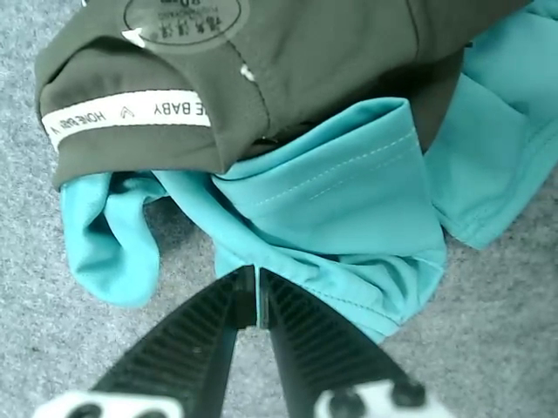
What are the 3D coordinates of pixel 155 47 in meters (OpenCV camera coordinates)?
(-0.035, -0.047, 0.114)

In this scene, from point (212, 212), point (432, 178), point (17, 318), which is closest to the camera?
point (212, 212)

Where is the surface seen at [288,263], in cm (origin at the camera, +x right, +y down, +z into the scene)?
(0.4, 2.0, 15.0)

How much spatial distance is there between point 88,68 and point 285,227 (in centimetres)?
8.3

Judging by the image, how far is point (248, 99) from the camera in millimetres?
118

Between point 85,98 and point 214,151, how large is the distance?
0.147 feet

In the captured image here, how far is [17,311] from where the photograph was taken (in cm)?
23.6

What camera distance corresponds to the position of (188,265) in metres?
0.220

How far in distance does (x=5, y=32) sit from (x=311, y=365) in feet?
0.716

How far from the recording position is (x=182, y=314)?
103mm

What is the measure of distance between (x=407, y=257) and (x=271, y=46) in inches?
4.63

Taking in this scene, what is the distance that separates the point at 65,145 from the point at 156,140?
4.9 centimetres

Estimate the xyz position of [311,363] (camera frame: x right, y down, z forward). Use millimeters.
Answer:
(8, 34, 87)

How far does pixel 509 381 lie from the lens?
220 mm

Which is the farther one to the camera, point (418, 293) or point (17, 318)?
point (17, 318)

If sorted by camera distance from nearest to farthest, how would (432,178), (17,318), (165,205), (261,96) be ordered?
(261,96)
(432,178)
(165,205)
(17,318)

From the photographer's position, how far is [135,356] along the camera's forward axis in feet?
0.287

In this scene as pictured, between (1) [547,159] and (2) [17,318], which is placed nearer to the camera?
(1) [547,159]

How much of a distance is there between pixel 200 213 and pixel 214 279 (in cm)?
8.1

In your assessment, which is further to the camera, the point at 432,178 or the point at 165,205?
the point at 165,205

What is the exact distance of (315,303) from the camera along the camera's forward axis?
0.110 m

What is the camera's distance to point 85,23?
117 mm

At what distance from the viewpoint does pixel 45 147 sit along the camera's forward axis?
21.1 cm
